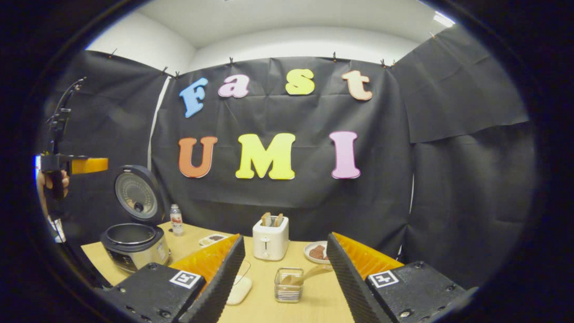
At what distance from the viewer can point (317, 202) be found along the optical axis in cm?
90.0

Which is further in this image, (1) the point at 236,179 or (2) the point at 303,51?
(2) the point at 303,51

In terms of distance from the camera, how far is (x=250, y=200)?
3.093 ft

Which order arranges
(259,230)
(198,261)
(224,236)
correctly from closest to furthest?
(198,261), (259,230), (224,236)

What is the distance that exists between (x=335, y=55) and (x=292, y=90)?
23.23 inches

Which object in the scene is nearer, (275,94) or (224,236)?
(224,236)

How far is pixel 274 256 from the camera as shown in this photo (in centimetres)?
56.5

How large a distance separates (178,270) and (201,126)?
46.41 inches

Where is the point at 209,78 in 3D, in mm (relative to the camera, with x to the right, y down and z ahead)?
(-621, -779, 1108)

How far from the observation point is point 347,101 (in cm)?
98.7

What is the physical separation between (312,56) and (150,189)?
1.413 metres

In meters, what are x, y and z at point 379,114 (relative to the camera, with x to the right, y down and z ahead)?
(0.594, -0.356, 0.932)

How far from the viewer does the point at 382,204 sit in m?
0.851

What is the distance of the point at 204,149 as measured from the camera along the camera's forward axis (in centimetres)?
101.1

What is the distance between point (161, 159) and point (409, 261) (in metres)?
1.836

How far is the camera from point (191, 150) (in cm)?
101.0

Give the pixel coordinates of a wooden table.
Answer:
(314, 314)

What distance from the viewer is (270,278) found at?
17.40 inches
